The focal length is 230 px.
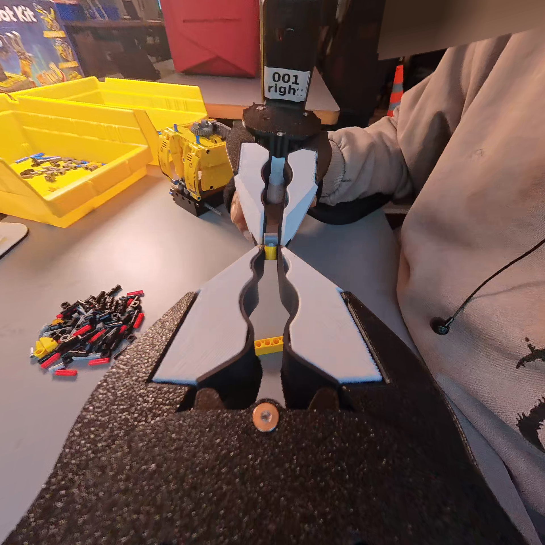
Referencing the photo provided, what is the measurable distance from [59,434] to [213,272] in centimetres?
18.6

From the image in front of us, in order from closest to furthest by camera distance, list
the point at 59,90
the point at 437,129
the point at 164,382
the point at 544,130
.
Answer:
1. the point at 164,382
2. the point at 544,130
3. the point at 437,129
4. the point at 59,90

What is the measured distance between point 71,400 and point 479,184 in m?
0.373

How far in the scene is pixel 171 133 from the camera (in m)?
0.309

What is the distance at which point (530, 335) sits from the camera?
14.3 centimetres

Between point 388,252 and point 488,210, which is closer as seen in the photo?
point 488,210

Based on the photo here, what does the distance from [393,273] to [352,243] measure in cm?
7.0

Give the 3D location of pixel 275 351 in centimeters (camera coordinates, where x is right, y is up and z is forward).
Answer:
(0.2, -7.2, 20.9)

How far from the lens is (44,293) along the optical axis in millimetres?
252

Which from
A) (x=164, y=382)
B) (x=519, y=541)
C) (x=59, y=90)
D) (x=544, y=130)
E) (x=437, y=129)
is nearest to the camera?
(x=519, y=541)

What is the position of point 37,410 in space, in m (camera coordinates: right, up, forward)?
(-0.183, -0.108, 0.178)

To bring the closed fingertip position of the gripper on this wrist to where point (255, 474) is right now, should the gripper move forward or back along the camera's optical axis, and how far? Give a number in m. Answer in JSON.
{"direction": "back", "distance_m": 0.109}

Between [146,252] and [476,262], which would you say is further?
[146,252]

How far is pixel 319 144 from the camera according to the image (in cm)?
20.5

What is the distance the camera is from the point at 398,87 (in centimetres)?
185.0

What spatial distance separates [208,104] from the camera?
58.8 centimetres

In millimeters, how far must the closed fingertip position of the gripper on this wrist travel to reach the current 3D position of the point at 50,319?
246

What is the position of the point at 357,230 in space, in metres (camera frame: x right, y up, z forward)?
(0.130, 0.065, 0.350)

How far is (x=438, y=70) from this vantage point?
10.49 inches

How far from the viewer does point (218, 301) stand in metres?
0.092

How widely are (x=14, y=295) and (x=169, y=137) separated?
259mm

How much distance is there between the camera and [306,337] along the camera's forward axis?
0.250 ft

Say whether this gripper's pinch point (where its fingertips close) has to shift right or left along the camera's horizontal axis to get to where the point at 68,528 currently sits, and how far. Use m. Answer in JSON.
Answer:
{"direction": "left", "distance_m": 0.034}

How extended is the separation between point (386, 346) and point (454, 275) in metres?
0.171

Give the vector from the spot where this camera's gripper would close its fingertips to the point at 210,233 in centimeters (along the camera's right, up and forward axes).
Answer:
(-9.1, 4.3, 18.1)

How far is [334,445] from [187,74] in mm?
1201

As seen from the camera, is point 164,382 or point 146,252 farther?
point 146,252
